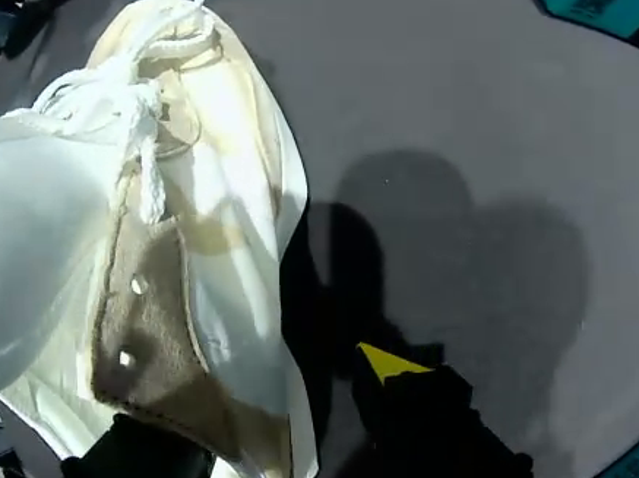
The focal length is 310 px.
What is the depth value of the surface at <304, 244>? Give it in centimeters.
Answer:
15.3 centimeters
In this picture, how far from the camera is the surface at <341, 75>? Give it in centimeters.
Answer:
15.6 centimeters
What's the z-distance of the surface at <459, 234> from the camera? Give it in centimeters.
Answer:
14.7 centimeters
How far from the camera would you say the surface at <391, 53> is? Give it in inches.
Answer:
6.1 inches
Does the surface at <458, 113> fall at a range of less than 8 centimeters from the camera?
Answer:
nope
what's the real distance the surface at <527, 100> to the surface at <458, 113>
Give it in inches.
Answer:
2.2 inches
